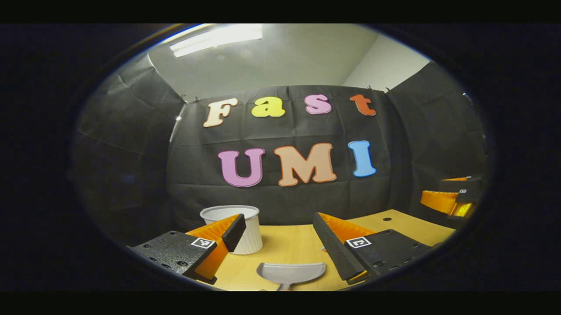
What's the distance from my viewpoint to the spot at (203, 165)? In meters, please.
0.844 meters
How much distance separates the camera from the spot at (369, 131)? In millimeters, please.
819 millimeters
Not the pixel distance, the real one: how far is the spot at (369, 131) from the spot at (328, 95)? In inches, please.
16.7 inches
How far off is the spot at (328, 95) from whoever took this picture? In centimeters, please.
88.7 centimeters
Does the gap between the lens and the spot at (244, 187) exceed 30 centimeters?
Yes
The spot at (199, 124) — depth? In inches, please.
35.8 inches
